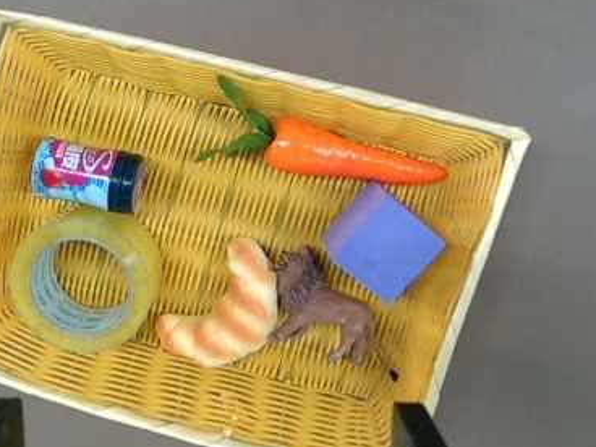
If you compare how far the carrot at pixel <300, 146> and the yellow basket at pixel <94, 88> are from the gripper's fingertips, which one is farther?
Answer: yellow basket
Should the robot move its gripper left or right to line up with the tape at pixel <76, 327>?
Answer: left
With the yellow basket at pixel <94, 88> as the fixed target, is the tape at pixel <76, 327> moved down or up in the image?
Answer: up
